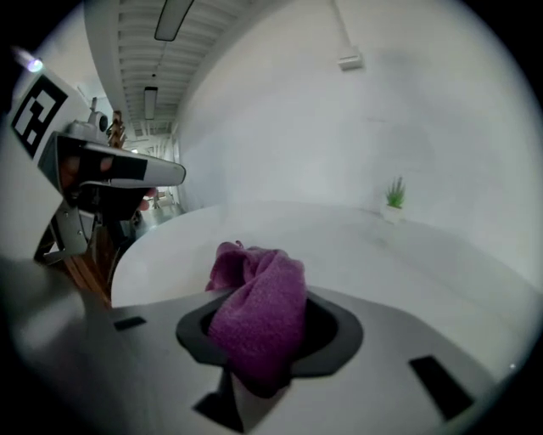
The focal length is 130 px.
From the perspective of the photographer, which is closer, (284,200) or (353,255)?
(353,255)

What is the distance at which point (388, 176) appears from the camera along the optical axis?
319 mm

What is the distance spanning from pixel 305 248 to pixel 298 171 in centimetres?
42.1

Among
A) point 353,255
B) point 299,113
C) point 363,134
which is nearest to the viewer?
point 353,255

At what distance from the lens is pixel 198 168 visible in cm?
145.4

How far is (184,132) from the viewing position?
1657mm

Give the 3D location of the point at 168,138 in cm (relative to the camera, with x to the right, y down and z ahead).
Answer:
(-306.9, -241.7, 283.2)

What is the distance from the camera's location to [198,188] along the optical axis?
1.578 metres

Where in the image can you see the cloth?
(259,307)

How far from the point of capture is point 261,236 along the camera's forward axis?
287 millimetres

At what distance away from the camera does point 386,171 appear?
1.044 ft

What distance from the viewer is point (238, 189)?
0.906 m

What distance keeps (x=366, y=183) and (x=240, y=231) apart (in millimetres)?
437

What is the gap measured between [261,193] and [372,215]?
57.2 centimetres

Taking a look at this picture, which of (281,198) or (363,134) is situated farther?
(281,198)

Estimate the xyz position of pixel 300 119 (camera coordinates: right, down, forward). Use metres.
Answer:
(0.127, -0.434, 0.463)

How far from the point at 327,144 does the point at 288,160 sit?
193 millimetres

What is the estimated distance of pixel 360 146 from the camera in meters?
0.353
